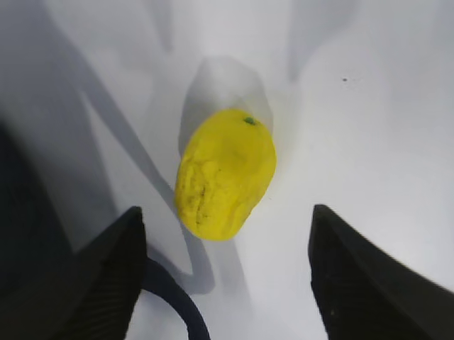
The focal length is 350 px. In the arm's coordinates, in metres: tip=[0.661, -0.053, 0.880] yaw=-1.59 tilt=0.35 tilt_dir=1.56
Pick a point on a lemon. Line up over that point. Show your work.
Lemon: at (225, 172)
Spot straight below the gripper: (258, 170)
Error right in the image ~ -0.014 m
Error up in the image ~ -0.001 m
Image right, in the arm's axes = (cos(yaw), sin(yaw)) = (cos(-1.59), sin(-1.59)) = (-0.019, -1.000)
Image up, in the arm's axes = (-sin(yaw), cos(yaw)) = (1.000, -0.019)
Move = error right * image right + error up * image up = -0.014 * (-0.019, -1.000) + (-0.001) * (1.000, -0.019) = (-0.001, 0.014) m
Target = tip + move = (0.661, -0.053) + (-0.001, 0.014) = (0.660, -0.039) m
Length of the move = sqrt((-0.001)**2 + 0.014**2) = 0.014 m
Lined up already (within 0.02 m)? 0.014 < 0.02, so yes
